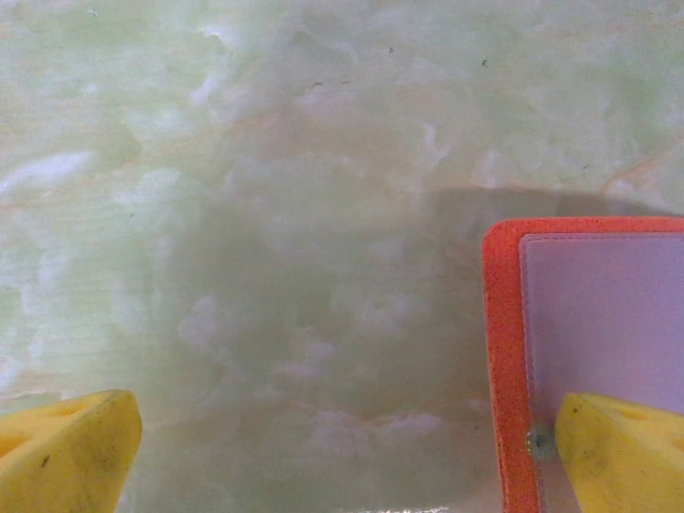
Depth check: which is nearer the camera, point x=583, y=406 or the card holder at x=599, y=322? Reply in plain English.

The closer one is point x=583, y=406.

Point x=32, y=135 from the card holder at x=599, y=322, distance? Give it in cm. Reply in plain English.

Around 16.2 centimeters, point to point.

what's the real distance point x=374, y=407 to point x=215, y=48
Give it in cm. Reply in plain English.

They're about 11.3 centimeters apart.

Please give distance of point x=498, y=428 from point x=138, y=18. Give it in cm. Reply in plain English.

15.1 centimeters or so.

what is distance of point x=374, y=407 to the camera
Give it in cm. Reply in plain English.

Depth: 11.5 centimeters.

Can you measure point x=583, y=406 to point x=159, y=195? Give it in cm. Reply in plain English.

It comes to 11.6 centimeters.

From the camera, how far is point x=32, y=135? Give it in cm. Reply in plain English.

Somewhere near 11.8 centimeters.

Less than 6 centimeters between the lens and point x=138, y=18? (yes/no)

no

